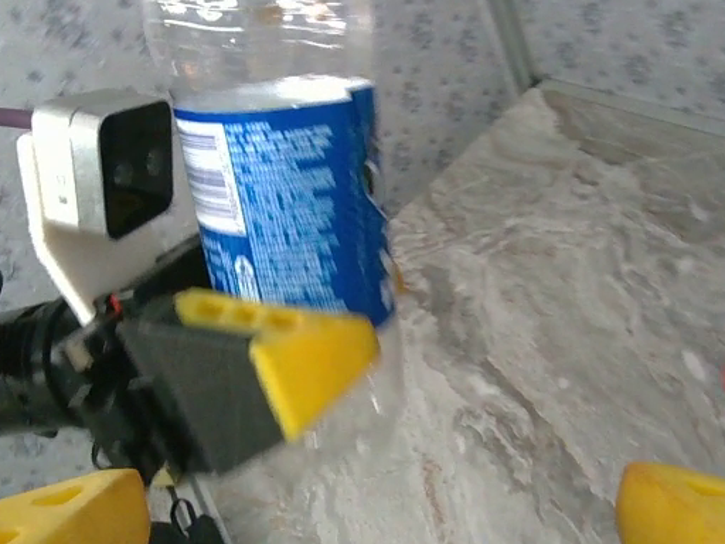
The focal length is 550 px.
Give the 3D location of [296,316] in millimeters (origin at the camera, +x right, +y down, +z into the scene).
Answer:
(-20, 14, 170)

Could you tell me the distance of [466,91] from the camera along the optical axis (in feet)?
2.748

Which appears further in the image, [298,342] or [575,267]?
[575,267]

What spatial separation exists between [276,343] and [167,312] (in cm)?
3.9

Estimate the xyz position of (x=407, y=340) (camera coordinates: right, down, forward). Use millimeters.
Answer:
(53, 81, 649)

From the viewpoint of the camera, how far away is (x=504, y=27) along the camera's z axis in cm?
80.3

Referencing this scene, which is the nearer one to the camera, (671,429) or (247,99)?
(247,99)

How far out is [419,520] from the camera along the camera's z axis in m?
0.512

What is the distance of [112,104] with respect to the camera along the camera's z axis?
181 millimetres

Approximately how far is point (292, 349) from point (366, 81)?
0.081 meters

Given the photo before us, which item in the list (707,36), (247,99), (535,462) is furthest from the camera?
(707,36)

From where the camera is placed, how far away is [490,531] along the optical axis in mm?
476

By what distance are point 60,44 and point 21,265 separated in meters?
0.242

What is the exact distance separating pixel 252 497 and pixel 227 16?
0.575 m

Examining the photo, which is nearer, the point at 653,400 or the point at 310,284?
the point at 310,284

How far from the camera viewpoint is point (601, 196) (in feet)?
2.101

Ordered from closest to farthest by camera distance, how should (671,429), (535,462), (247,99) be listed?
(247,99) → (671,429) → (535,462)

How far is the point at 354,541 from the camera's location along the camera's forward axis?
1.741 ft

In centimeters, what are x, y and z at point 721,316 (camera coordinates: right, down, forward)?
(32.7, 4.1, 49.1)

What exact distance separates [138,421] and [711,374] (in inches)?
18.62

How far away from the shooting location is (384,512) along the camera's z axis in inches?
21.03

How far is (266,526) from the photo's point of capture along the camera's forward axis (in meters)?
0.588
